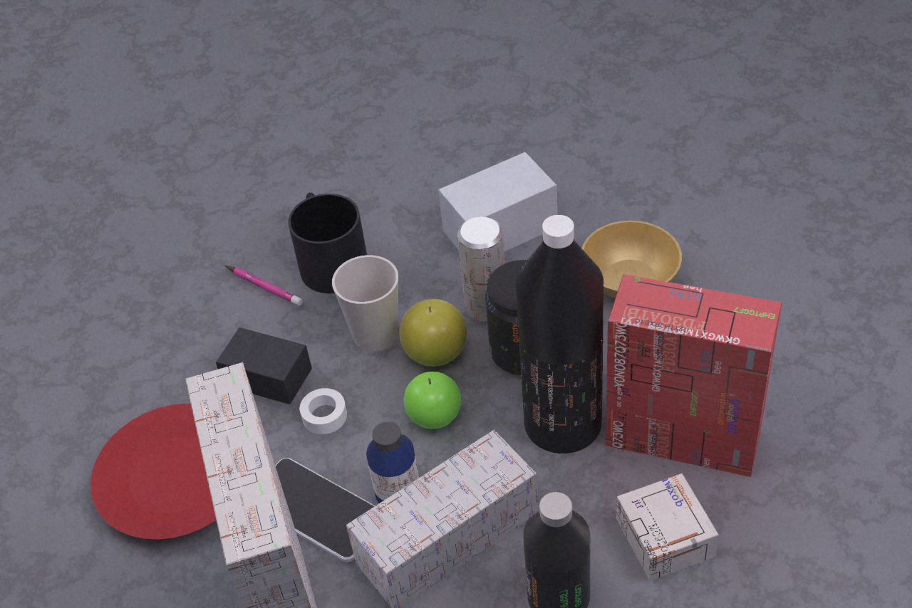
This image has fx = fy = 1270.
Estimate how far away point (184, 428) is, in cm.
147.2
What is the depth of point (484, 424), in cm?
145.3
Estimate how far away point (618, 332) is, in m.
1.27
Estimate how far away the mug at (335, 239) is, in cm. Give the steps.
Physical size: about 8.6 cm
Edge pixels: (294, 247), (362, 235)
Size in the image = sqrt((362 - 294)^2 + (247 - 235)^2) = 69 px
Depth = focal length * physical size / size in the image = 1270 * 8.6 / 69 = 158.3 cm
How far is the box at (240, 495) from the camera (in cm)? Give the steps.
Physical size: about 6.1 cm
Edge pixels: (212, 503), (281, 484)
Size in the image = sqrt((281 - 212)^2 + (503 - 484)^2) = 72 px
Depth = focal length * physical size / size in the image = 1270 * 6.1 / 72 = 107.6 cm
